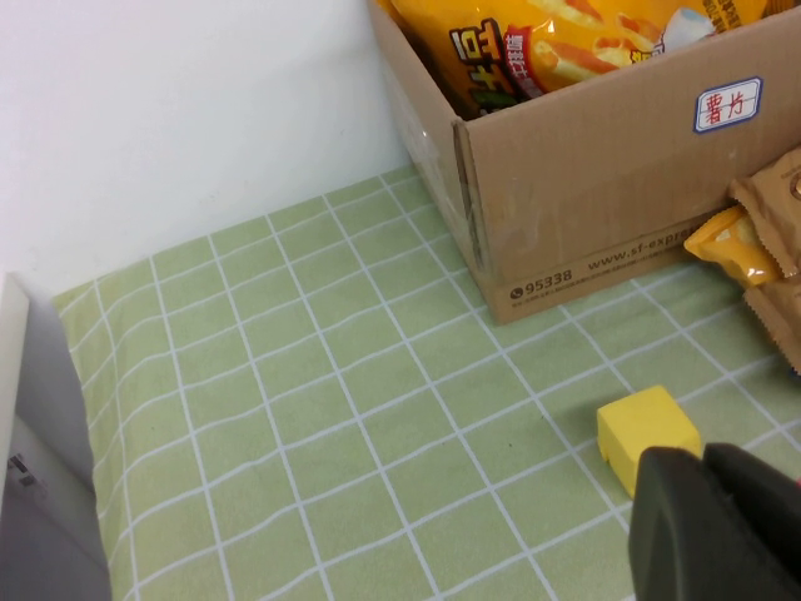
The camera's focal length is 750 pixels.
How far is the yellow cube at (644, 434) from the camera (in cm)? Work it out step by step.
Actual span ≈ 5.0 cm
Edge pixels: (605, 459), (683, 411)
Span in pixels = √((683 − 605)² + (459 − 411)²) = 92 px
Distance from the camera = focal length × actual span ÷ span in pixels = 750 × 5.0 ÷ 92 = 40.8 cm
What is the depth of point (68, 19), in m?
0.524
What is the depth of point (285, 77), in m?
0.596
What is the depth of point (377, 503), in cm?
42.6
